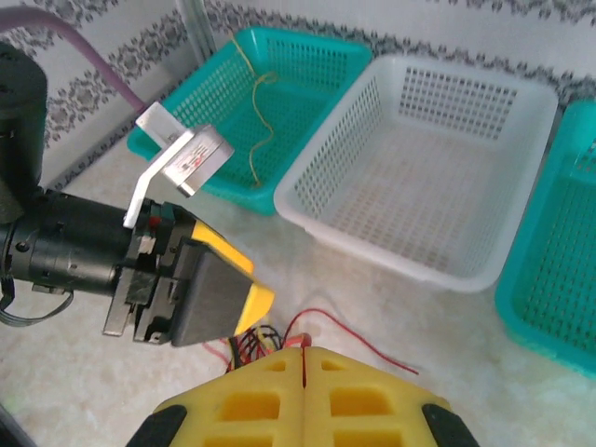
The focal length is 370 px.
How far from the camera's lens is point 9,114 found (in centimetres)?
14.7

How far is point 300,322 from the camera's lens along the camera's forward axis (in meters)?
0.465

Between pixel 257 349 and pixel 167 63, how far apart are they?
68.3 centimetres

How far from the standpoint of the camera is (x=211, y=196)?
23.70 inches

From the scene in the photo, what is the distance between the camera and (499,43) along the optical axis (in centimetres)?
52.7

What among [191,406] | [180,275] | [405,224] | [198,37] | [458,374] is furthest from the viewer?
[198,37]

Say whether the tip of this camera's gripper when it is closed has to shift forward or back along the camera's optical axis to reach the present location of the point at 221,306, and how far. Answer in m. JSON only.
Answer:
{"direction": "forward", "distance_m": 0.122}

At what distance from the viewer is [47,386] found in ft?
1.509

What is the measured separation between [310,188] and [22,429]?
1.508 feet

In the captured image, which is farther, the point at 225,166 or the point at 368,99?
the point at 225,166

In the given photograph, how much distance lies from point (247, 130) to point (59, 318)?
16.61 inches

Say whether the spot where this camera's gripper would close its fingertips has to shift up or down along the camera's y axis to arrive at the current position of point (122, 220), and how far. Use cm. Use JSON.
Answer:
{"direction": "up", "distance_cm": 4.0}

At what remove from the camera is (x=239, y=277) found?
217 mm

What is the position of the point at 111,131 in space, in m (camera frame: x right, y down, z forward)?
(-0.396, -0.203, 0.770)

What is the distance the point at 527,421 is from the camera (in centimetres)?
37.5

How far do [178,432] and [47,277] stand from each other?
0.620 ft

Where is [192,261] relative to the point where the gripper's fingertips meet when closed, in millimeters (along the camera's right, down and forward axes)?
(-60, -16, 114)

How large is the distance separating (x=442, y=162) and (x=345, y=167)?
0.498 ft

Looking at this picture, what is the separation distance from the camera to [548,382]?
1.286ft

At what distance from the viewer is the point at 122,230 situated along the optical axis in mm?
218

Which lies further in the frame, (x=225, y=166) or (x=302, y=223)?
(x=225, y=166)

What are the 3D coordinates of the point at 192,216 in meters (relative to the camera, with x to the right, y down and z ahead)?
(-0.081, -0.008, 0.279)

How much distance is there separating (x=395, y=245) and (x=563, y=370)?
0.230 meters

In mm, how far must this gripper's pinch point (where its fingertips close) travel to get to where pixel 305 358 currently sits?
12

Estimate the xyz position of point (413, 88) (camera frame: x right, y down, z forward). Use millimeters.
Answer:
(186, -223, 588)

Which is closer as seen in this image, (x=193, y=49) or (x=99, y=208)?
(x=99, y=208)

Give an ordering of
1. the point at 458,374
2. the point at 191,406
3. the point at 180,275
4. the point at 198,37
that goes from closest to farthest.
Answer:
the point at 191,406
the point at 180,275
the point at 458,374
the point at 198,37
